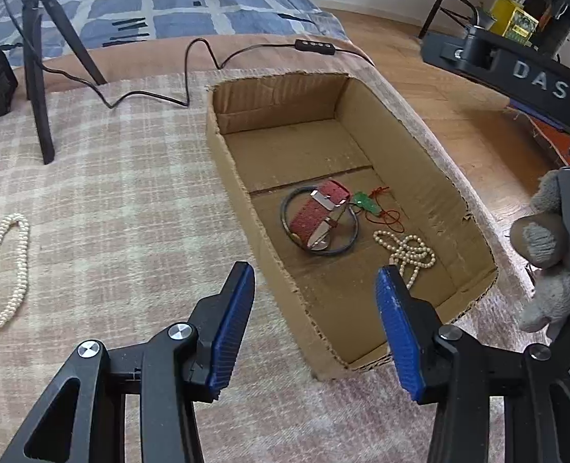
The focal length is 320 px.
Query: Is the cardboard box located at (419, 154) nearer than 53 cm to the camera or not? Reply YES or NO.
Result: YES.
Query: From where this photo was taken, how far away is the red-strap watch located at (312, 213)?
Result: 21.9 cm.
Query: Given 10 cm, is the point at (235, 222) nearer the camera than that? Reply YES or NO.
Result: NO.
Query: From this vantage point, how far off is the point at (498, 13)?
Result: 126.0 cm.
